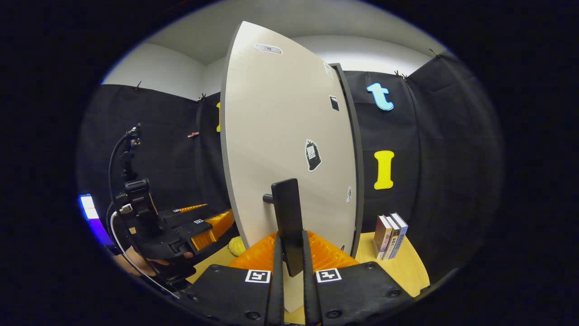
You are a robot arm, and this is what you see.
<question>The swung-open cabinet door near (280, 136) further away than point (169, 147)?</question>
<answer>No.</answer>
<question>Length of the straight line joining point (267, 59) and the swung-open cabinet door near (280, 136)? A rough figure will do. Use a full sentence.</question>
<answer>The direct distance between point (267, 59) and the swung-open cabinet door near (280, 136) works out to 14 cm.</answer>
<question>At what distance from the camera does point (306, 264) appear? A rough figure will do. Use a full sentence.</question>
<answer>From the viewpoint of this photo, point (306, 264) is 8 cm away.</answer>
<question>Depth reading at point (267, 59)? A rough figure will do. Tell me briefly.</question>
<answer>Along the camera's viewing axis, point (267, 59) is 15 cm out.</answer>
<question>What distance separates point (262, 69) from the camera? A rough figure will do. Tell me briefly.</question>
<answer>The z-distance from the camera to point (262, 69) is 15 cm.</answer>
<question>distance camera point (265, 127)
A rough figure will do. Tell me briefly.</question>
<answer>The z-distance from the camera to point (265, 127) is 15 cm.</answer>
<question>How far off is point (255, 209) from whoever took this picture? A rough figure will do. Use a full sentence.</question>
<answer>From the viewpoint of this photo, point (255, 209) is 14 cm away.</answer>
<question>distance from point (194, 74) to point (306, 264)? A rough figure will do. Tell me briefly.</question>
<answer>The distance of point (194, 74) from point (306, 264) is about 181 cm.</answer>
